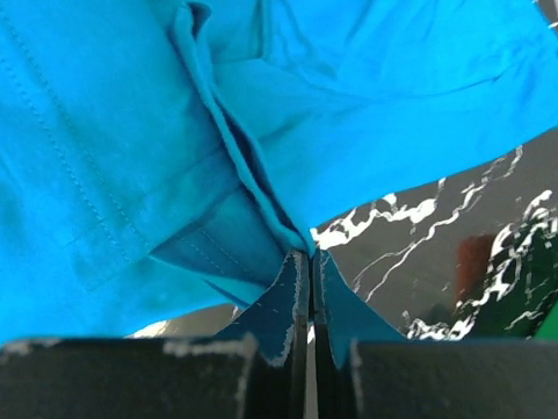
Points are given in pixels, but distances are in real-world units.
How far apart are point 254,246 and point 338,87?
101 millimetres

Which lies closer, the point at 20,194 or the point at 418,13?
the point at 20,194

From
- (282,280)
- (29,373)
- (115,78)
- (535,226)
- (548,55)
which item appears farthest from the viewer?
(535,226)

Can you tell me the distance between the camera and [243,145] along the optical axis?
183mm

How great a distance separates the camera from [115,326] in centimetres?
19.6

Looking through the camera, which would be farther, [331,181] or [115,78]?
[331,181]

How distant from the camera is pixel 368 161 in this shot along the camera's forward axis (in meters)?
0.253

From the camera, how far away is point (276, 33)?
0.213m

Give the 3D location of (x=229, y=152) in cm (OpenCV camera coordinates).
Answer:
(-1.9, -2.3, 18.2)

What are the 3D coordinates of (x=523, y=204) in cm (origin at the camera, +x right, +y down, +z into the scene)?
(19.1, -0.4, 33.8)

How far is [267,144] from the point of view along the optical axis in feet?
0.725

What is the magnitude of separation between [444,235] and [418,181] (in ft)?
0.163

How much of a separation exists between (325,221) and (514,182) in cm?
17.0

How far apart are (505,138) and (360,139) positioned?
0.126 m

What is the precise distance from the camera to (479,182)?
310 mm

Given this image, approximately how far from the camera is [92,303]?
188 mm

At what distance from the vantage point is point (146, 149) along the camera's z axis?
17.5 centimetres

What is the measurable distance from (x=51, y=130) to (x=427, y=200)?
218mm

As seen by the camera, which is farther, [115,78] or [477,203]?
[477,203]

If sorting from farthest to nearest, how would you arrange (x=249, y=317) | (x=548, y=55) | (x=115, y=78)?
(x=548, y=55), (x=115, y=78), (x=249, y=317)

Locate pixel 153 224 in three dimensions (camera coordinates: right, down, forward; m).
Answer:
(-0.048, 0.006, 0.179)

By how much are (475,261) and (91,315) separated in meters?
0.257

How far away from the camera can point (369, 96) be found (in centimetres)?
24.4
